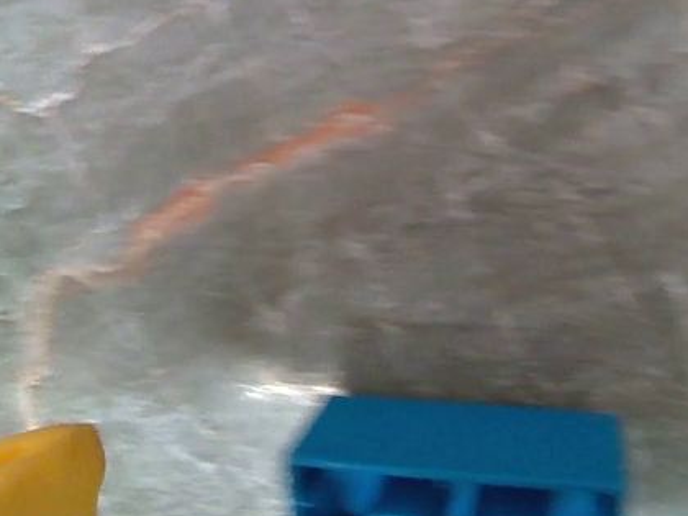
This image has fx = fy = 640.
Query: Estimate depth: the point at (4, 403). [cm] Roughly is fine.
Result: ~14 cm.
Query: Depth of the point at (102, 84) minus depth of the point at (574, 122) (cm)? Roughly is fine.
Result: ~2 cm.
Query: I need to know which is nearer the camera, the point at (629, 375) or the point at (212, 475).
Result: The point at (629, 375).
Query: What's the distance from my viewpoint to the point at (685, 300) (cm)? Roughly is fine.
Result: ~9 cm.
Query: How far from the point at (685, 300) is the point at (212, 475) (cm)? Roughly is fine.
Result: ~9 cm.
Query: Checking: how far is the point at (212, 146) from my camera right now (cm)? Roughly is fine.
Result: ~11 cm.
